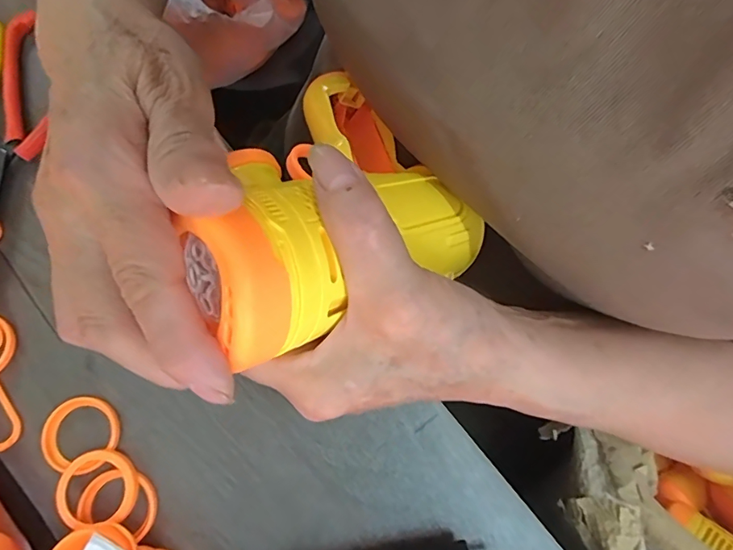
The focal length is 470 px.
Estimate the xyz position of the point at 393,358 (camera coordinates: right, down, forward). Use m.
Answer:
(0.009, 0.028, 0.159)

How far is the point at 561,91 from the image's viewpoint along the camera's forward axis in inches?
5.87

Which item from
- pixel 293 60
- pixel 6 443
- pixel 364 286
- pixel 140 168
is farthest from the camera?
pixel 293 60

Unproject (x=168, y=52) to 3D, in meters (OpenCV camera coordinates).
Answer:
(-0.062, -0.069, 0.142)

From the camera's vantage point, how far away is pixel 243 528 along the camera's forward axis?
0.713 ft

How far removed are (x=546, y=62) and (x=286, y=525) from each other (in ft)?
0.713

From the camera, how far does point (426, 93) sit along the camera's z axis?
175mm

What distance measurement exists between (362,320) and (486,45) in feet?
0.323

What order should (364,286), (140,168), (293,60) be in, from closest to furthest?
1. (140,168)
2. (364,286)
3. (293,60)

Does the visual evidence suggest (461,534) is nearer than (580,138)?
No

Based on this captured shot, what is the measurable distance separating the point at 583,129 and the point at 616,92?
1.3 cm

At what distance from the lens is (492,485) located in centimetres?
22.8

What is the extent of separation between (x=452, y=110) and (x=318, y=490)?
0.589ft

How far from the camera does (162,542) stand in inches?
8.48

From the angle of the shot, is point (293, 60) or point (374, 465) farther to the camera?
point (293, 60)

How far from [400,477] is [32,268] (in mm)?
223

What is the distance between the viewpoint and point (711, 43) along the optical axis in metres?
0.125

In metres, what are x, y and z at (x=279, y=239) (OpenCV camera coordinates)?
(-0.026, -0.011, 0.139)

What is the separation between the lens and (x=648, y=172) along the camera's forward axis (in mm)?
142

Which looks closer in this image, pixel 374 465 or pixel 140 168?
pixel 140 168

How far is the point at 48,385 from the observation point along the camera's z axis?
0.746 feet

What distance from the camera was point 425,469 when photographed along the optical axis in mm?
228

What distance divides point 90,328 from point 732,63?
0.188 metres
